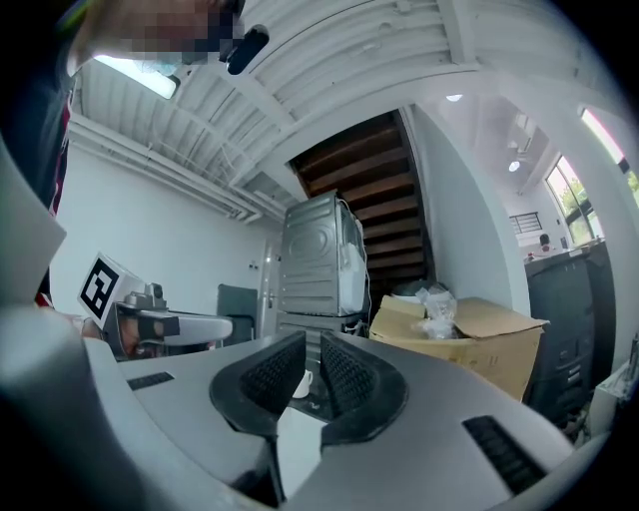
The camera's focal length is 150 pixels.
- Does the spot at pixel x=225, y=245 lie farther from the camera than the spot at pixel x=238, y=157? (yes/no)
- Yes.
- If I drew a straight line from the spot at pixel x=358, y=318 to the spot at pixel x=343, y=216, how long would it be, in feet?
- Around 2.3 feet.
- How much more distant from the viewpoint is the spot at pixel x=215, y=291 than the spot at pixel x=312, y=216, in feet?
- Around 2.4 feet.
- What's the length of the vector from the spot at pixel x=225, y=245 to the spot at pixel x=238, y=157, in feet?
- Around 4.1 feet.
- Which sits further from the lens, the spot at pixel x=358, y=318 or the spot at pixel x=343, y=216?
- The spot at pixel x=343, y=216.
- What depth does the camera see the spot at pixel x=225, y=166 at, in feet?
- Around 5.5 feet.
- What's the distance between the spot at pixel x=225, y=166 and the spot at pixel x=215, y=291, in feet?
- Around 5.7 feet.
